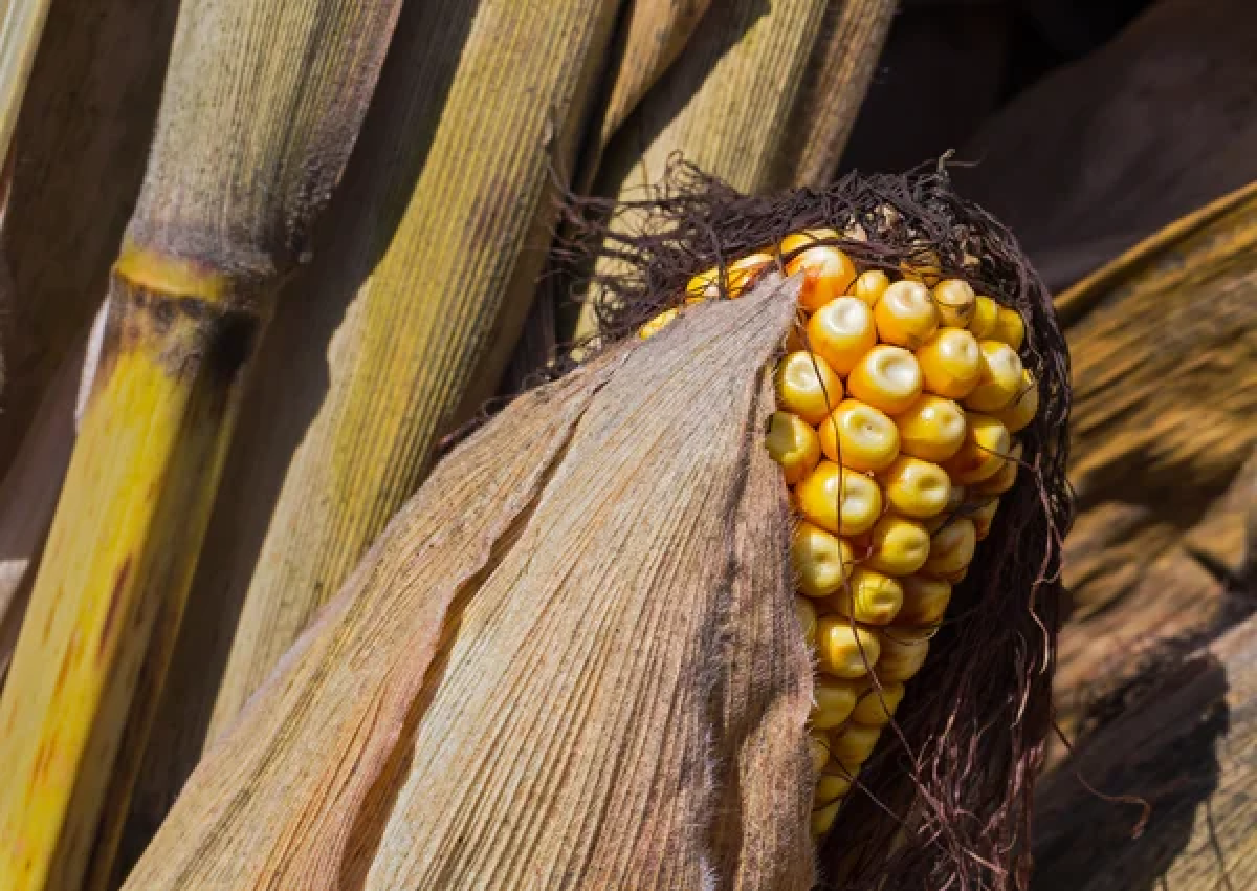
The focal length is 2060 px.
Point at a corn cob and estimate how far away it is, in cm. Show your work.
Pixel: (883, 472)
Opposite edges: (824, 833), (891, 271)
Span in pixels = √((891 − 824)² + (833 − 271)²) = 566 px
Actual span ≈ 5.8 cm
Depth = focal length × actual span / span in pixels = 2060 × 5.8 / 566 = 21.1 cm
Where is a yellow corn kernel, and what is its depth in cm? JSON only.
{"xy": [839, 500], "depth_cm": 20.6}
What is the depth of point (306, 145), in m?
0.245
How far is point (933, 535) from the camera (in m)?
0.214
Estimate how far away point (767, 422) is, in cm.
20.6
